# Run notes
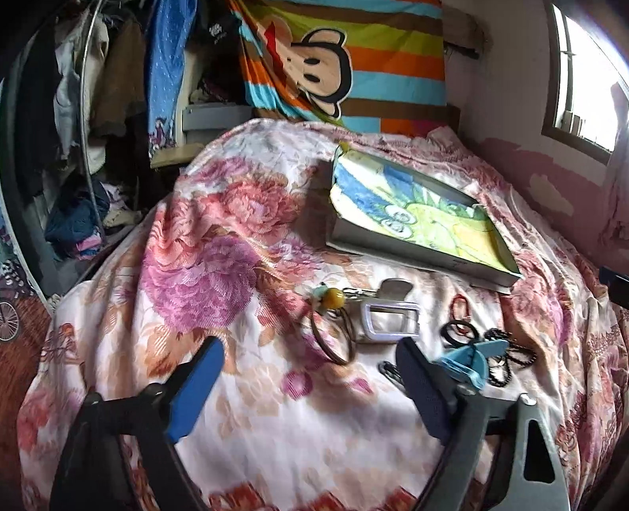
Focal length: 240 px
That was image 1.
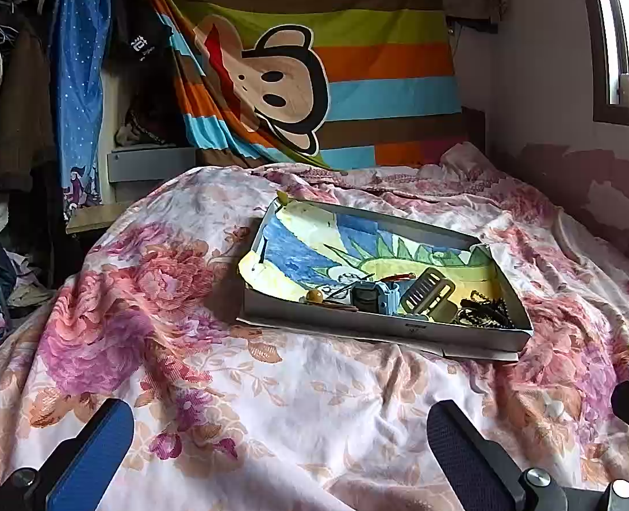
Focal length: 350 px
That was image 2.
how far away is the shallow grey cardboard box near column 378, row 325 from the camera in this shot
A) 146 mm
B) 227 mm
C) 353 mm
C

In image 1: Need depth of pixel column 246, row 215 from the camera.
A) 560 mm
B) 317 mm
B

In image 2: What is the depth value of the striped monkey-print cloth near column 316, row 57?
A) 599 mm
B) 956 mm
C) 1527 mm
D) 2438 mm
C

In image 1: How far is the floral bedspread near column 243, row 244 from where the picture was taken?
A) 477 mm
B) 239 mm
B

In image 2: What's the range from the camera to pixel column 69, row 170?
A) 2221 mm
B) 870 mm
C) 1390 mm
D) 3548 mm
B

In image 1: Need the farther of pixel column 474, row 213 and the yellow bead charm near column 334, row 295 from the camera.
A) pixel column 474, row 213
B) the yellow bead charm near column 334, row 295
A

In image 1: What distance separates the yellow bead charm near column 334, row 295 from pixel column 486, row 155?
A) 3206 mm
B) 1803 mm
B

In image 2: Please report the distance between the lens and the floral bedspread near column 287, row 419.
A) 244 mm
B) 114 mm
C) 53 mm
A

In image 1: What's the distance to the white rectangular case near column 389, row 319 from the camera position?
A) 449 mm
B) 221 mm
B

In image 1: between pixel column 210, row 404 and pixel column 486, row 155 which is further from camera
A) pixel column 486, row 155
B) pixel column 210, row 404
A

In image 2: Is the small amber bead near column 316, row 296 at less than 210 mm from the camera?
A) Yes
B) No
B

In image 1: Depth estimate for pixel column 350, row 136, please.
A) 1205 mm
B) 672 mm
A

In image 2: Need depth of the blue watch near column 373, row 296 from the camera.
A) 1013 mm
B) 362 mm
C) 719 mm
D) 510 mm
B

